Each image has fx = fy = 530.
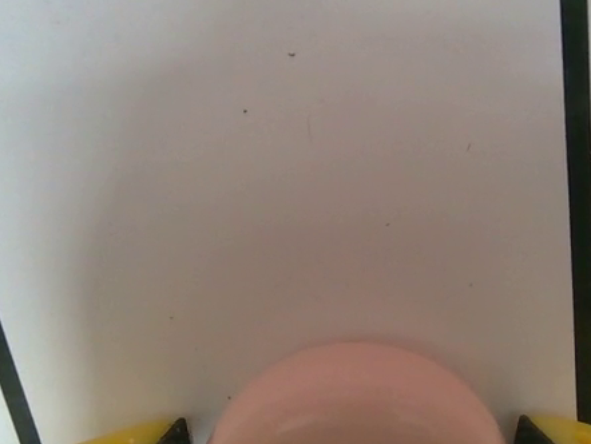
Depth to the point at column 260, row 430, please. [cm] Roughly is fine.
8 centimeters
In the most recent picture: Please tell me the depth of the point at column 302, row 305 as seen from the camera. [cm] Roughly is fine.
9 centimeters
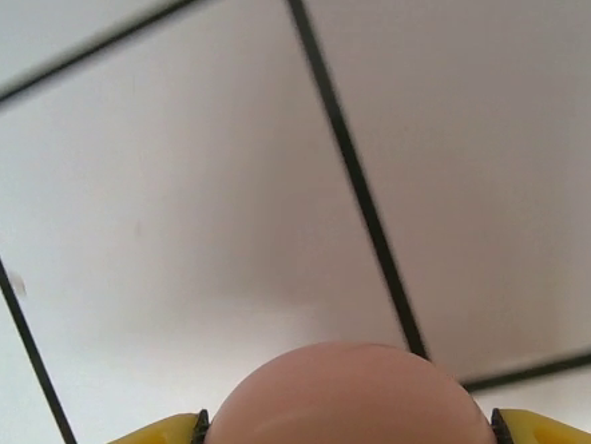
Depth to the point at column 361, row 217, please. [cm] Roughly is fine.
11 centimeters
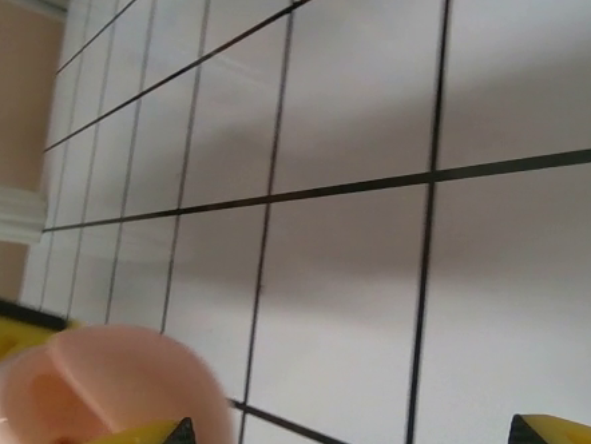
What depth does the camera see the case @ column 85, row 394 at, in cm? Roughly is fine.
10 centimeters
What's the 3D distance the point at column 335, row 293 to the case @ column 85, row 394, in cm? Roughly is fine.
12 centimeters
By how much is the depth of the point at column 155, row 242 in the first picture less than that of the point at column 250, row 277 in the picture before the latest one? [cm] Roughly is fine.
4 centimeters
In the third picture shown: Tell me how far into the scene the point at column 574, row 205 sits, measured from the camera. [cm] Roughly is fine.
14 centimeters
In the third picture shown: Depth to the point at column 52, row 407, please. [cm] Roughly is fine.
10 centimeters
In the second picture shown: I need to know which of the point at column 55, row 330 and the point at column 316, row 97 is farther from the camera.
The point at column 55, row 330
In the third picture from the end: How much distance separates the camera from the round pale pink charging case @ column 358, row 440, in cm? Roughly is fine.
7 centimeters
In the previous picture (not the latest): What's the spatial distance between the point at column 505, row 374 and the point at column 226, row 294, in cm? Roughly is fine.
7 centimeters
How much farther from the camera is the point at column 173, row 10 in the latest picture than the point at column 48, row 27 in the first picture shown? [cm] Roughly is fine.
33 centimeters
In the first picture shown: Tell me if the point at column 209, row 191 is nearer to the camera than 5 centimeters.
No
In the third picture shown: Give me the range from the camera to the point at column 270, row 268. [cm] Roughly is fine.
25 centimeters
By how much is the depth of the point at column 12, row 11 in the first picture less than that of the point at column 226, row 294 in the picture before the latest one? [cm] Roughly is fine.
4 centimeters
